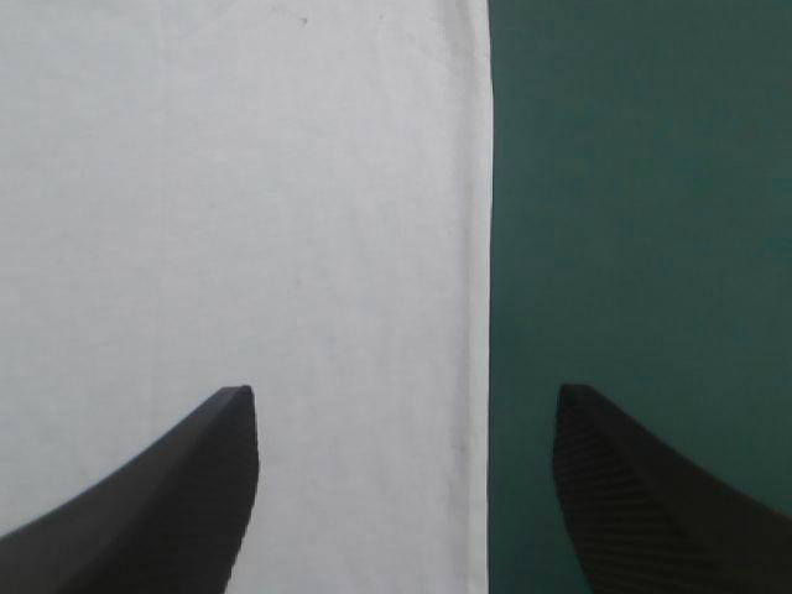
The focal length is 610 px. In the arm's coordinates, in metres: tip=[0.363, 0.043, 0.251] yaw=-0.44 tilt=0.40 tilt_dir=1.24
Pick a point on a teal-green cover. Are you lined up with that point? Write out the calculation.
Teal-green cover: at (641, 210)
Going straight down, the gripper lands at: (411, 346)
Error right in the picture ≈ 0.108 m
Error up in the picture ≈ 0.067 m
Picture right, in the arm's axes = (cos(yaw), sin(yaw)) = (cos(-0.44), sin(-0.44)) = (0.905, -0.426)
Picture up, in the arm's axes = (-sin(yaw), cos(yaw)) = (0.426, 0.905)
Move = error right × picture right + error up × picture up = 0.108 × (0.905, -0.426) + 0.067 × (0.426, 0.905) = (0.126, 0.015) m
Target = tip + move = (0.363, 0.043) + (0.126, 0.015) = (0.489, 0.058) m
Length of the move = √(0.126² + 0.015²) = 0.127 m
Lined up (within 0.02 m)? 0.127 ≥ 0.02, so no
